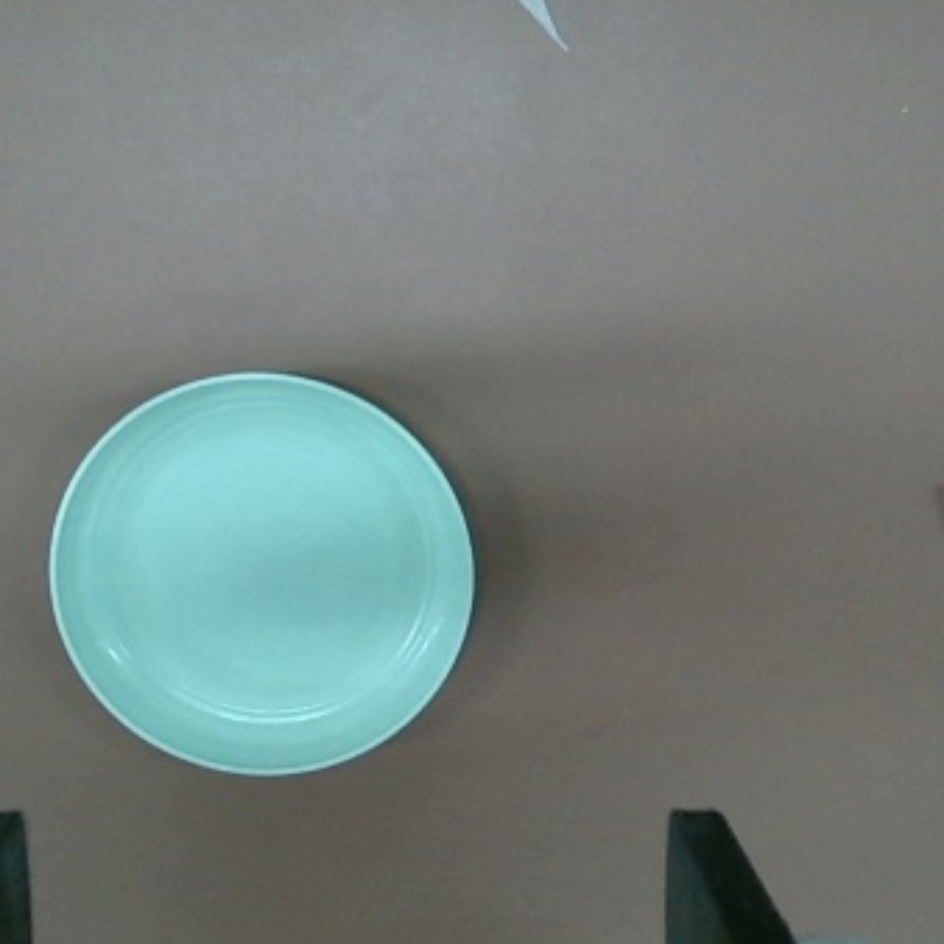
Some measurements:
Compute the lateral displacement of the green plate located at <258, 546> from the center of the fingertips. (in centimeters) left: 6.8 cm
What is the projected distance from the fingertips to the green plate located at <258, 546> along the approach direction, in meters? 0.357 m
